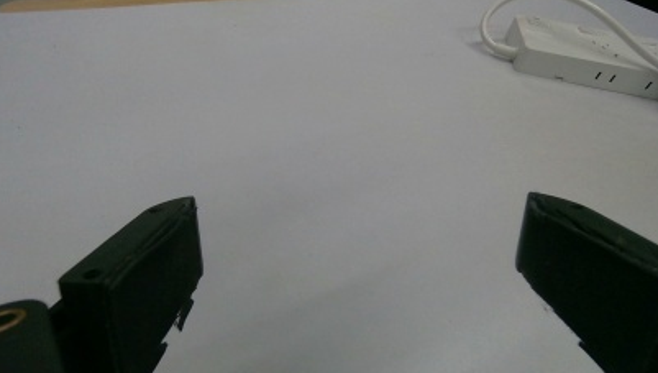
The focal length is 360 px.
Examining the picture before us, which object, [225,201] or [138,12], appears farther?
[138,12]

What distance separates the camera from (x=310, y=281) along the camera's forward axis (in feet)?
0.56

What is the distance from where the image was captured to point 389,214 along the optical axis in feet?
0.67

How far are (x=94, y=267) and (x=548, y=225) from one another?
92mm

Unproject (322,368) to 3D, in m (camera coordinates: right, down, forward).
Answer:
(-0.003, 0.074, 0.143)

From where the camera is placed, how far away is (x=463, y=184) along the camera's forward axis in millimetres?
228

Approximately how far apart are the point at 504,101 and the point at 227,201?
24.6 centimetres

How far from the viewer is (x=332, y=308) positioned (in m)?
0.16

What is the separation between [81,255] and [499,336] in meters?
0.20

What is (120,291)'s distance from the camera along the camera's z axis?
60 millimetres

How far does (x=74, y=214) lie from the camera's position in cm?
18.1

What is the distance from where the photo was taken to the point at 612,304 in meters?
0.07

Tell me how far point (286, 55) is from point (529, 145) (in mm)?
213

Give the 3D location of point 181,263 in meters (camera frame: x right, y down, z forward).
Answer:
(-0.033, 0.017, 0.080)

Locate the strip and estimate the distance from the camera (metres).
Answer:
(584, 55), 0.330 metres

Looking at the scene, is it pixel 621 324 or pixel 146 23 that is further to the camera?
pixel 146 23

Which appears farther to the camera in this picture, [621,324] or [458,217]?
[458,217]

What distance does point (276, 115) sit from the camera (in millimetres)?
257
